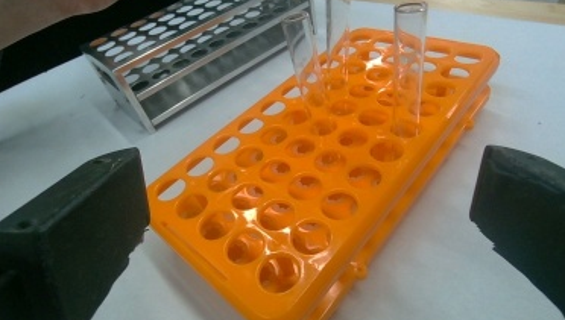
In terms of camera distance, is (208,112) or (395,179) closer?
(395,179)

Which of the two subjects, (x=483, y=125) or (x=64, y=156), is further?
(x=64, y=156)

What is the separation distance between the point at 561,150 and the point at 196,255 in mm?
243

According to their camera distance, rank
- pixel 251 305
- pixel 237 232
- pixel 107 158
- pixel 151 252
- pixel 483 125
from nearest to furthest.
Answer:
pixel 107 158, pixel 251 305, pixel 237 232, pixel 151 252, pixel 483 125

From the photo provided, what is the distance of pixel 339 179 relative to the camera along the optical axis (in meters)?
0.17

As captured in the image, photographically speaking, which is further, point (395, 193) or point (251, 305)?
point (395, 193)

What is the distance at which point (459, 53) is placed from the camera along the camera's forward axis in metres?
0.24

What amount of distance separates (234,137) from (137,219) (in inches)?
5.53

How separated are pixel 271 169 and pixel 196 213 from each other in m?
0.05

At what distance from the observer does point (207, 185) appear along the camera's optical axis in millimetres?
192

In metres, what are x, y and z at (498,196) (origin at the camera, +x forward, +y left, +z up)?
(0.077, -0.051, -0.009)

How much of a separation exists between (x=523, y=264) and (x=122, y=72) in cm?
30.5

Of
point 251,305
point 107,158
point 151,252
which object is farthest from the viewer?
point 151,252

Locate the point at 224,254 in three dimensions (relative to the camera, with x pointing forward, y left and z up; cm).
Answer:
(15.6, 2.8, -4.4)

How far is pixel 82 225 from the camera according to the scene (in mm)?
64

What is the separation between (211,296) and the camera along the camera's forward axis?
0.19 metres

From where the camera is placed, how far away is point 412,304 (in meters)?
0.17

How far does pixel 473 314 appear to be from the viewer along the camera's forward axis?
161mm

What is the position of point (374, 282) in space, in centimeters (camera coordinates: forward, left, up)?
(18.1, -5.1, -6.8)

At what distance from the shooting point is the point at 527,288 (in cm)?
16.4

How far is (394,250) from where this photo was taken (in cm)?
19.2

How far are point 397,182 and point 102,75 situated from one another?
31.3cm
